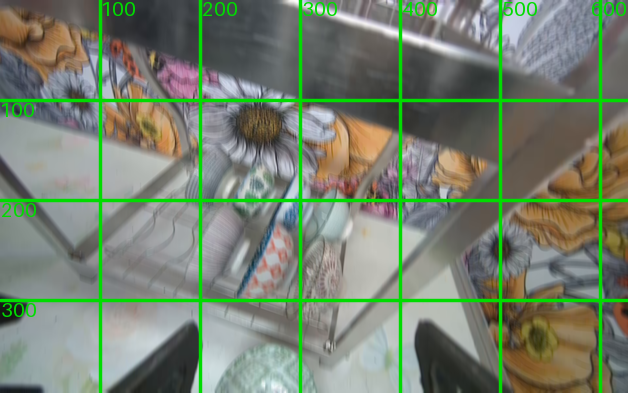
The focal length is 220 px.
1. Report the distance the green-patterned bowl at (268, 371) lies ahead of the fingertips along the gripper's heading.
10.8 cm.
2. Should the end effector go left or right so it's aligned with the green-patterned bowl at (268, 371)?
Left.
